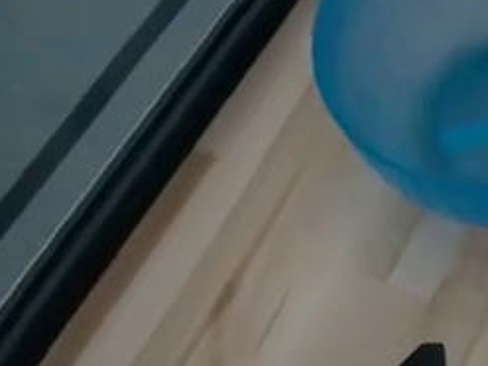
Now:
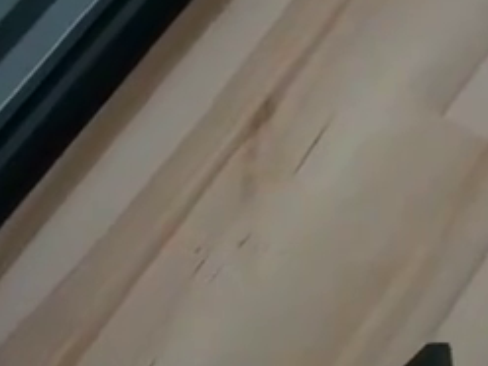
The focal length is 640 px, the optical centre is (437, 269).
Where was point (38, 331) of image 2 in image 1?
out of view
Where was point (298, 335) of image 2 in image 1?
out of view
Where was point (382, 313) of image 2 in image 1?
out of view
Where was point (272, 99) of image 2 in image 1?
[231, 284]
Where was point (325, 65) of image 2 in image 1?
[276, 247]
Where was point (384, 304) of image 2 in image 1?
out of view
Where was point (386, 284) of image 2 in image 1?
out of view
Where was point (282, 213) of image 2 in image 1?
out of view
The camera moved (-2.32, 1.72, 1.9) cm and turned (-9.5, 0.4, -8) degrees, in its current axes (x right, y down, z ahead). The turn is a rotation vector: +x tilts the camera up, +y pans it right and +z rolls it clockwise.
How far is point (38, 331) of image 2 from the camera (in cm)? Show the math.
Match in image 1: out of view, so can't triangulate
Depth by eye ≈ 24.4 cm
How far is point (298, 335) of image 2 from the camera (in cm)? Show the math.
Match in image 1: out of view, so can't triangulate
Depth by eye ≈ 23.8 cm
